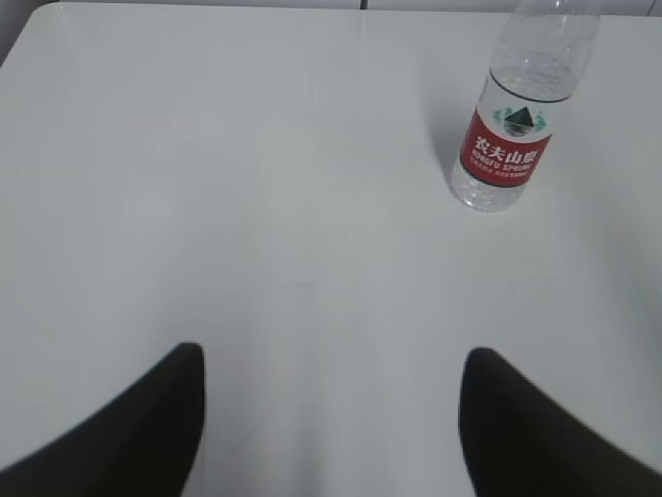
depth of the point at (72, 366)
I need it in cm. Roughly is fine. Digits only.
35
Of the point at (62, 46) and the point at (73, 218), which has the smaller depth?
point at (73, 218)
i need the depth for the point at (553, 395)
I need it in cm. Roughly is fine. Digits only.
36
